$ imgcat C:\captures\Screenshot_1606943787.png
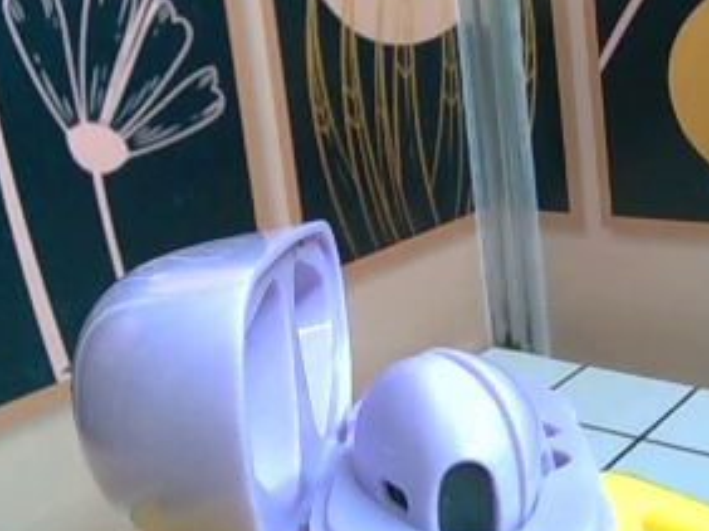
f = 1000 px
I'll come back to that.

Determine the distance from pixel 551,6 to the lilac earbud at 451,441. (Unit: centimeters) 82.4 cm.
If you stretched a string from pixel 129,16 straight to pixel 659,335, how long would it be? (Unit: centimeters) 51.1 cm.
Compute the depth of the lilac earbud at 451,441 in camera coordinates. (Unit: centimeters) 6.3 cm.
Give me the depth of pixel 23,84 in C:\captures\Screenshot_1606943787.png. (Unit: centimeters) 59.1 cm.
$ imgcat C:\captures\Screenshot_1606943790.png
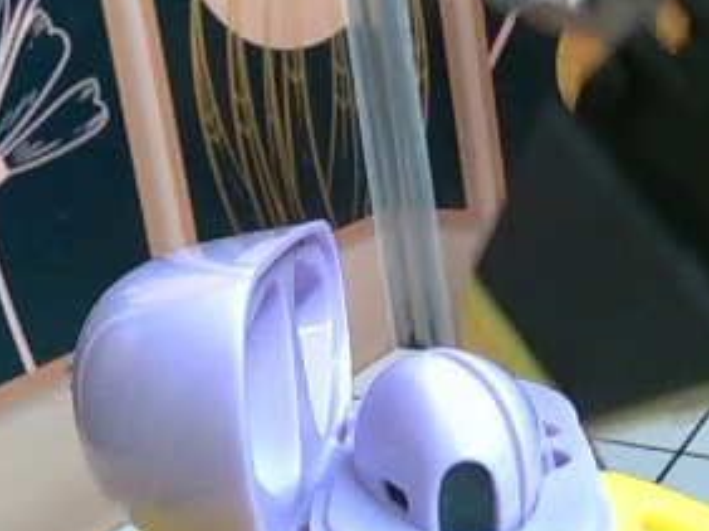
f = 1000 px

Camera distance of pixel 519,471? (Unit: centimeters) 6.2 cm.
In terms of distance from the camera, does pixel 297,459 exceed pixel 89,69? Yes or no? No.
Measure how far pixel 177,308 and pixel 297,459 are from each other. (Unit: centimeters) 1.3 cm.
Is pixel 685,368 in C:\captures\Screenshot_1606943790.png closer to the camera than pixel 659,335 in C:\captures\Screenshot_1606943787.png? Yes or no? Yes.
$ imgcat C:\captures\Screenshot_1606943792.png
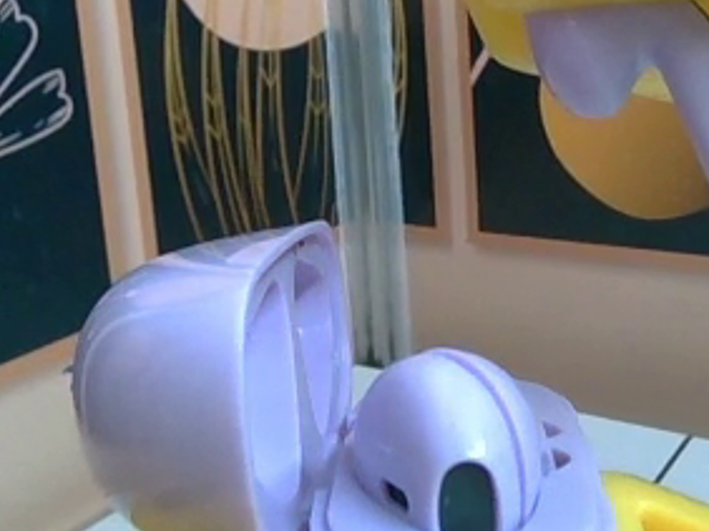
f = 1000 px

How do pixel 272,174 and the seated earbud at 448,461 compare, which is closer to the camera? The seated earbud at 448,461.
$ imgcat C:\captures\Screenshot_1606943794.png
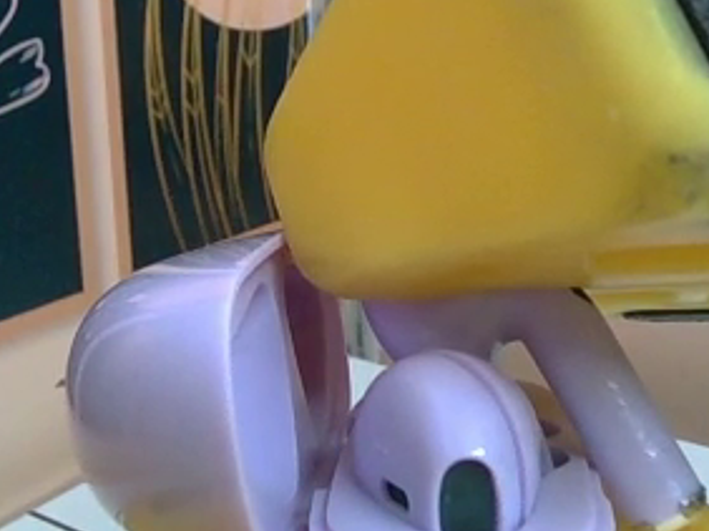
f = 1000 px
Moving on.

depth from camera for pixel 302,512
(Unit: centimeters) 7.3 cm.
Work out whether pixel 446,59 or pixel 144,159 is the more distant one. Pixel 144,159.
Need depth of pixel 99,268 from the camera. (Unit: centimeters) 70.4 cm.
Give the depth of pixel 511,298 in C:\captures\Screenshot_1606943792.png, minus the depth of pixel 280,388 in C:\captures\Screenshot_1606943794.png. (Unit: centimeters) 77.7 cm.
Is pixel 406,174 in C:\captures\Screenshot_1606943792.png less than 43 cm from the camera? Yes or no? No.
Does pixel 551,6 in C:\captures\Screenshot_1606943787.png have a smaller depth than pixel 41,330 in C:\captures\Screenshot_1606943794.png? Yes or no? No.
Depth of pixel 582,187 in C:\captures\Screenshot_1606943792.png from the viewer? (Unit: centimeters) 78.3 cm.
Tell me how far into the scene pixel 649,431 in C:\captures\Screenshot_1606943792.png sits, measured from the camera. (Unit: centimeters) 71.3 cm.
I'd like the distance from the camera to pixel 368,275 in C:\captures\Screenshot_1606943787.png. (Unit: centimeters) 81.6 cm.
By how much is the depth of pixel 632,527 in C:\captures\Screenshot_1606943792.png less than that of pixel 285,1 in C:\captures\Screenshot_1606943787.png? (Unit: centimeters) 64.8 cm.
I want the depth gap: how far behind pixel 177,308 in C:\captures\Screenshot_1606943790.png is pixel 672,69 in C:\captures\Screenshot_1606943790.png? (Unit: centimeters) 10.1 cm.
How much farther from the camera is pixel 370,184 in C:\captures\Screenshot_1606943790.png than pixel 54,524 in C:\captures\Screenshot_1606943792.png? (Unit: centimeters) 23.6 cm.
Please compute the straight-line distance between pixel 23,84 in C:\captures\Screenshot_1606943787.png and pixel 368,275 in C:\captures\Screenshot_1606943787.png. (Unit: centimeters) 32.4 cm.
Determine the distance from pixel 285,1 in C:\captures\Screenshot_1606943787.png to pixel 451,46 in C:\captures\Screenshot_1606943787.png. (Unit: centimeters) 19.5 cm.
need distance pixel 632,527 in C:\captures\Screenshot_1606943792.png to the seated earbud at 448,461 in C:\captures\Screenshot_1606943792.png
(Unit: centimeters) 2.1 cm.
